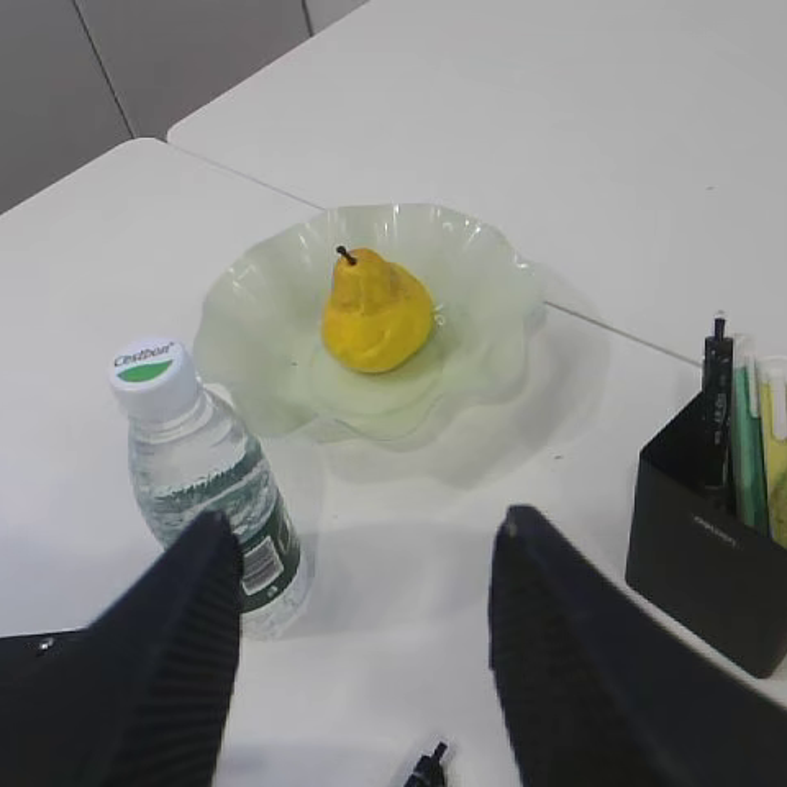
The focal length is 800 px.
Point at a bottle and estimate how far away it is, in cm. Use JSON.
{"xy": [205, 476], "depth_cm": 33.7}
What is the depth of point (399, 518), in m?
0.454
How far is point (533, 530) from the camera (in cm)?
10.7
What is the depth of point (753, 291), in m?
0.535
